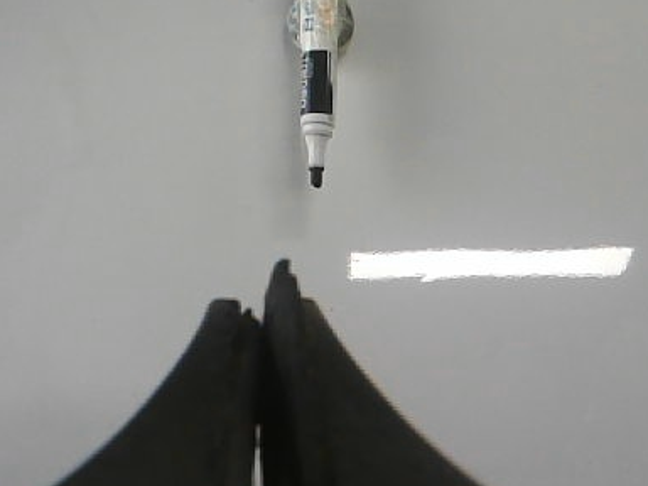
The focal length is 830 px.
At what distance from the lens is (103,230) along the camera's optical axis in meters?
0.362

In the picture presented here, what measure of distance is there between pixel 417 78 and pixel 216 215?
0.360ft

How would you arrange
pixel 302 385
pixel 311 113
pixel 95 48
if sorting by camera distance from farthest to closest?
pixel 95 48
pixel 311 113
pixel 302 385

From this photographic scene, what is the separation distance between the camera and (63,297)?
35.8 centimetres

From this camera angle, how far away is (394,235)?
1.197 ft

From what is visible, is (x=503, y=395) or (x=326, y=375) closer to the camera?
(x=326, y=375)

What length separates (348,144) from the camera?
36.9 cm

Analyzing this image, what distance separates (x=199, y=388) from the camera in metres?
0.096

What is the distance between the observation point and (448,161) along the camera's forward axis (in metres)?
0.369

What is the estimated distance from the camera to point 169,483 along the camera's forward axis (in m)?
0.073

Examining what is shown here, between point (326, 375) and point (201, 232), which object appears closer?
point (326, 375)

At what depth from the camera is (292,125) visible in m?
0.370

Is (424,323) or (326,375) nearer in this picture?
(326,375)

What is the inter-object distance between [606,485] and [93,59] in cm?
28.5

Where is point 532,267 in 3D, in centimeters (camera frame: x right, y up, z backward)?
(8.9, -1.0, -36.4)

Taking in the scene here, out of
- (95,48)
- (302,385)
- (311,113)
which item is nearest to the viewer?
(302,385)

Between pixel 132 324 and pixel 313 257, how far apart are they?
84 mm

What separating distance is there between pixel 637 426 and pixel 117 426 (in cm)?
21.4

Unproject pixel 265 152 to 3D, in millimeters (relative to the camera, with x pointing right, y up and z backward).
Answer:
(-26, 40, -368)

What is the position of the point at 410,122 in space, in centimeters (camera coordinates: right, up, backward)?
(3.9, 5.4, -37.1)

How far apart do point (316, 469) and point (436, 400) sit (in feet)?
0.929

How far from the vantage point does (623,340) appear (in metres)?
0.361

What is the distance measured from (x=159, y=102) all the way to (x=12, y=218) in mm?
83
